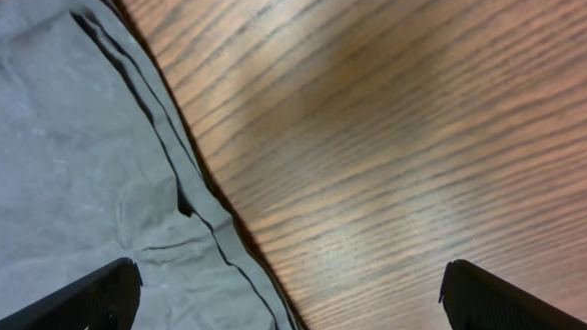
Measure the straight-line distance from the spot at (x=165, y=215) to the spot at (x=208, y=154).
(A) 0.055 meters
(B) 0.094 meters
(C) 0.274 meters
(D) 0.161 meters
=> (A)
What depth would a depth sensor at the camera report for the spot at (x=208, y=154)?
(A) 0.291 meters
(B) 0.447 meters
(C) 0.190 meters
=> (C)
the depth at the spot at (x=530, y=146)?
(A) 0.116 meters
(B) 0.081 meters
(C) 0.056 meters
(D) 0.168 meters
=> (D)
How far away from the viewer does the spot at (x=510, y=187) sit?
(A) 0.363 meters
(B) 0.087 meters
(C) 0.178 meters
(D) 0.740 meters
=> (C)
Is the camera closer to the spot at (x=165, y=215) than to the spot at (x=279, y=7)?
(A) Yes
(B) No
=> (B)
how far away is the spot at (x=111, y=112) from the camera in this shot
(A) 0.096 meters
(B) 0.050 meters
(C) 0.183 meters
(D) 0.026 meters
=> (C)
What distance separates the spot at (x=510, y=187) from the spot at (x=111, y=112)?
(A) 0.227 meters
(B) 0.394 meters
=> (A)
